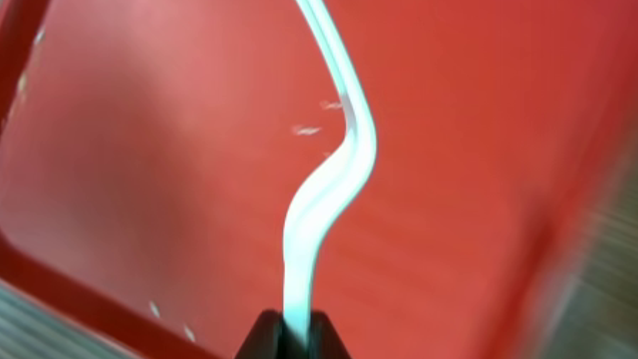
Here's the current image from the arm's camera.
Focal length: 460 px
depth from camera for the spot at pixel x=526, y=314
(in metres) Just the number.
0.218
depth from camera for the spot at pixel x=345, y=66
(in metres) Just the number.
0.224
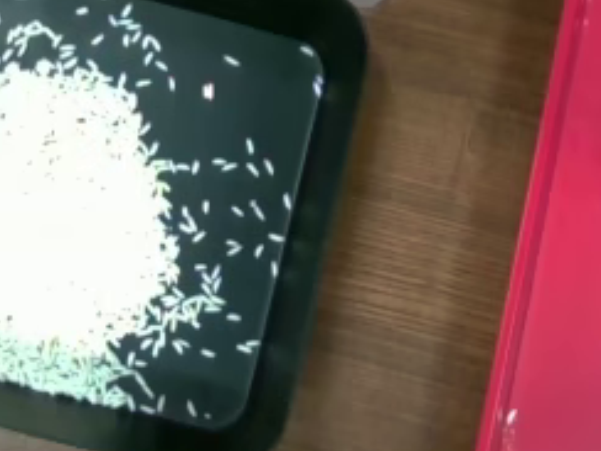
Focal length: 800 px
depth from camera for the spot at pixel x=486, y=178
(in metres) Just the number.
0.353
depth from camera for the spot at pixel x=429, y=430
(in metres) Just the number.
0.340
